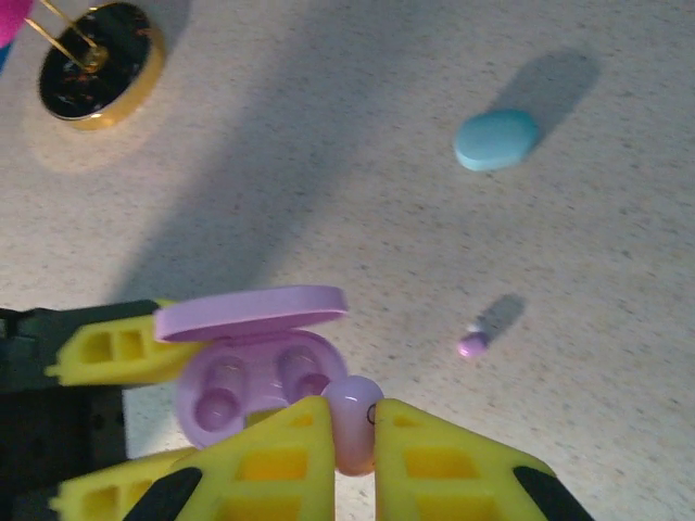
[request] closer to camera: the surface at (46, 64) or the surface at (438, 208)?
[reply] the surface at (438, 208)
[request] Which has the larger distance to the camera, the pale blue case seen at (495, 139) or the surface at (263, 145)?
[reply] the surface at (263, 145)
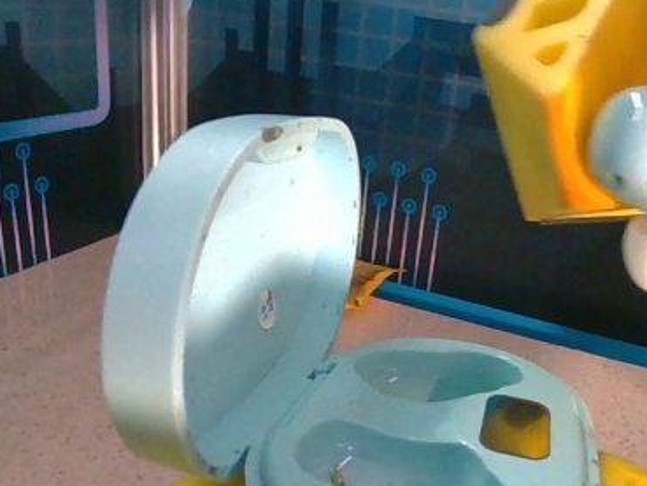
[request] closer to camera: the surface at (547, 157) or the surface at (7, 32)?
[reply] the surface at (547, 157)
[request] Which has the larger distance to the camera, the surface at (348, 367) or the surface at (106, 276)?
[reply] the surface at (106, 276)
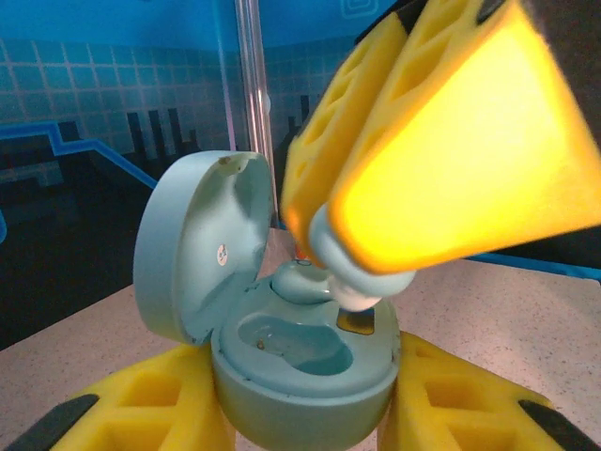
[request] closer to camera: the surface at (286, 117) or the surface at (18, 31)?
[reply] the surface at (18, 31)
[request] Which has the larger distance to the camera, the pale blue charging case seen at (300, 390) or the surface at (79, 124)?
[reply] the surface at (79, 124)
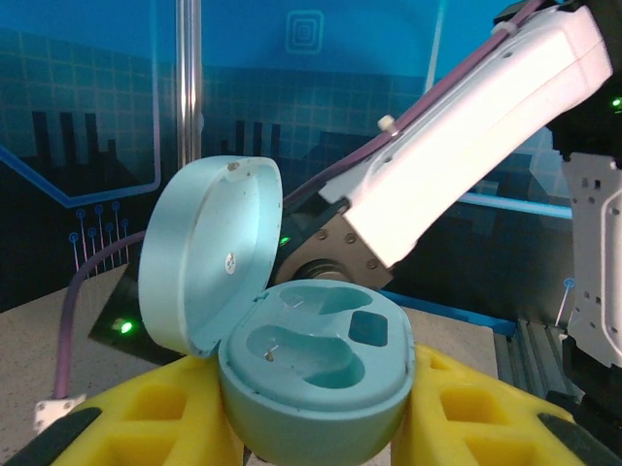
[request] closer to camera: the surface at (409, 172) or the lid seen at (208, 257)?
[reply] the lid seen at (208, 257)
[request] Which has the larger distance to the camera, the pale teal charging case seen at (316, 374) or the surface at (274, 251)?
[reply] the surface at (274, 251)
